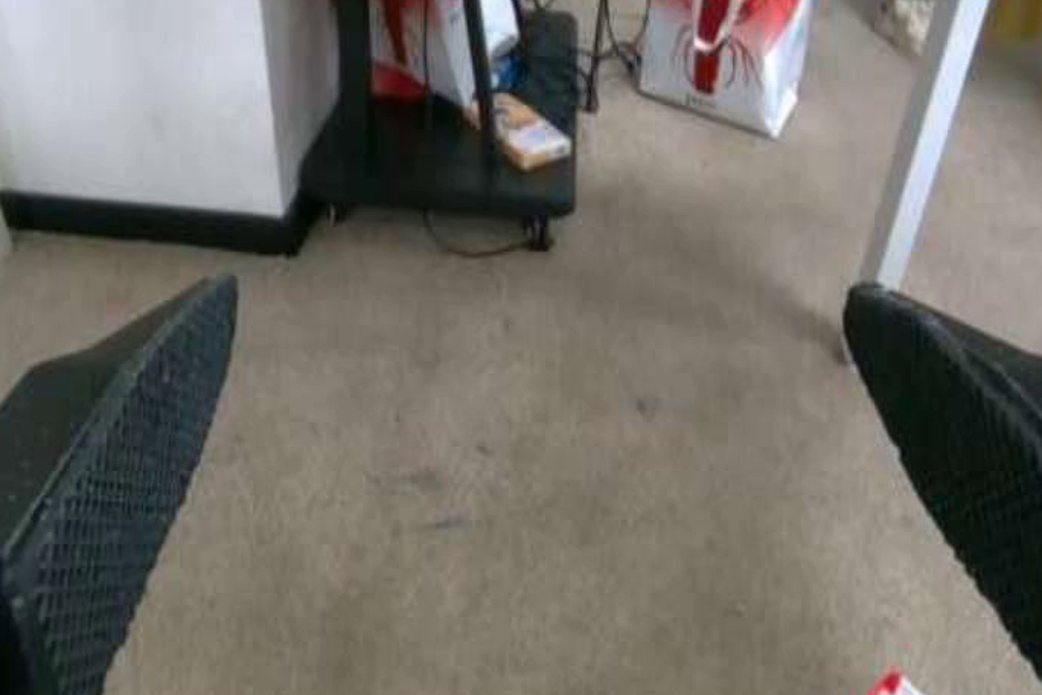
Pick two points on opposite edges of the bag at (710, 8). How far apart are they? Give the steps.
True size ≈ 28.8 cm
Edge pixels: (652, 1), (808, 22)
Size in the image = √((808 − 652)² + (22 − 1)²) = 157 px
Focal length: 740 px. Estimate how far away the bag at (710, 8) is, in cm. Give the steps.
Distance = focal length × true size / size in the image = 740 × 28.8 / 157 = 135.7 cm
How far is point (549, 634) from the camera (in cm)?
67.1
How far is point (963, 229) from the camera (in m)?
1.192
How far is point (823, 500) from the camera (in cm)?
78.6
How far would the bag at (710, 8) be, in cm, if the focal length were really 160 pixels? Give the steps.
Distance = focal length × true size / size in the image = 160 × 28.8 / 157 = 29.4 cm
